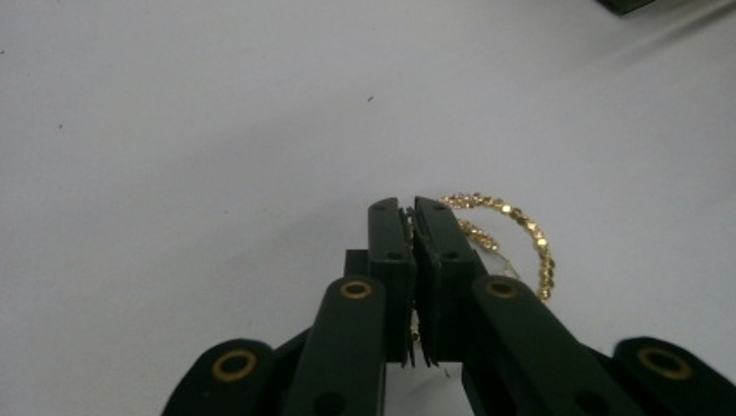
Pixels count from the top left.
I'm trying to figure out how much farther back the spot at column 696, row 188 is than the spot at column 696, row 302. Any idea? about 0.8 inches
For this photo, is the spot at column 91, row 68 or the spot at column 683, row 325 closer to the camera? the spot at column 683, row 325
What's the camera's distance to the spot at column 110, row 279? about 4.9 inches
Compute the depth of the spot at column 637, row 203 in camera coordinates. about 5.6 inches
